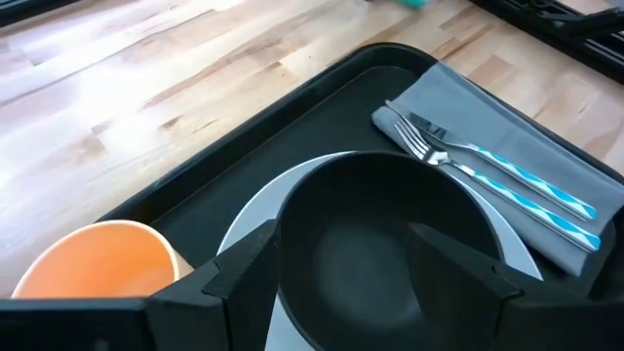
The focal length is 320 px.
Operator: Which one is deeper in the image, the spot at pixel column 590, row 19 or the spot at pixel column 386, row 141?
A: the spot at pixel column 590, row 19
B: the spot at pixel column 386, row 141
Robot: A: the spot at pixel column 590, row 19
Operator: Please compute the straight-line distance between the spot at pixel column 590, row 19 and the spot at pixel column 386, row 141.
A: 7.5 centimeters
B: 12.5 centimeters
C: 21.0 centimeters
D: 35.1 centimeters
Robot: D: 35.1 centimeters
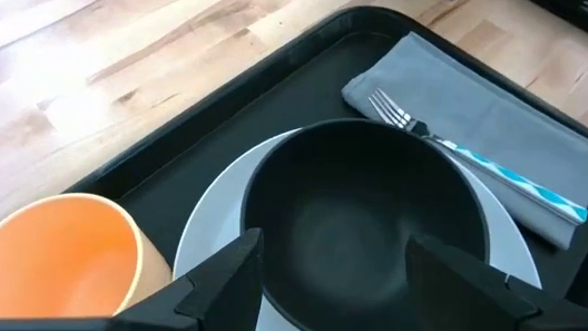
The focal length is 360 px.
Operator: Which one is deeper in the image, the spot at pixel column 270, row 48 or the spot at pixel column 257, row 158?
A: the spot at pixel column 257, row 158
B: the spot at pixel column 270, row 48
Robot: B: the spot at pixel column 270, row 48
Operator: Please compute the straight-line distance between the spot at pixel column 257, row 158 and the spot at pixel column 529, row 143.
A: 26.3 centimeters
B: 13.8 centimeters
Robot: A: 26.3 centimeters
